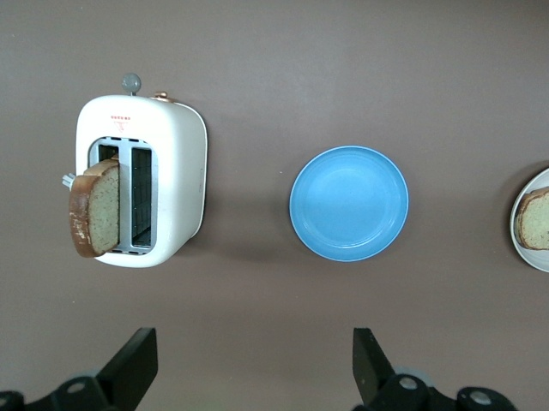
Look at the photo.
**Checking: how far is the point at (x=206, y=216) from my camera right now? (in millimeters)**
about 590 millimeters

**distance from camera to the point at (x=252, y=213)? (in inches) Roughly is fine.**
about 23 inches

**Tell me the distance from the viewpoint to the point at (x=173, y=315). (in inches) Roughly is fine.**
about 25 inches

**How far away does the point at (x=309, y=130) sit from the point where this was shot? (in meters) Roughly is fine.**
about 0.55 meters

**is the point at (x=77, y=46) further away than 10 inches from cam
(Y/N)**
Y

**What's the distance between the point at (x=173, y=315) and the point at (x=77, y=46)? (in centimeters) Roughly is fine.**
about 50 centimeters

